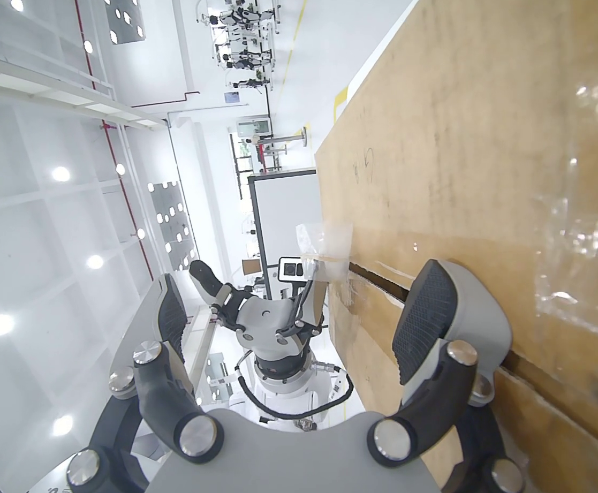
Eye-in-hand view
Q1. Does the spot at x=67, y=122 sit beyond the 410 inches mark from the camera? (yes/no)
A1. No.

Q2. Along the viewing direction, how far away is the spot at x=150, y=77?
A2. Around 525.7 centimeters.

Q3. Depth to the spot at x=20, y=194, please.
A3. Around 328.7 centimeters.

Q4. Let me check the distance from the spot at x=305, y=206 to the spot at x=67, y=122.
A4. Around 534.9 centimeters.

